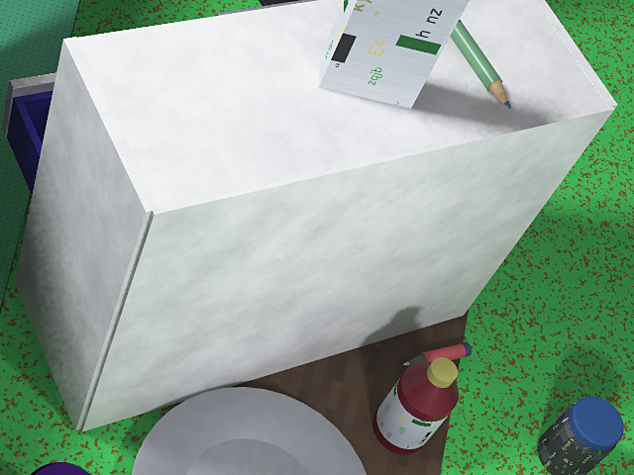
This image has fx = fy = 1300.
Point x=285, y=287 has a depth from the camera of 1.30 m.
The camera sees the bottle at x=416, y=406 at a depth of 1.40 m.
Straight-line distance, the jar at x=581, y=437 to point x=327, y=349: 0.30 m.
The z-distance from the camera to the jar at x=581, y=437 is 1.45 m.
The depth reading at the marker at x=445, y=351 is 1.55 m.
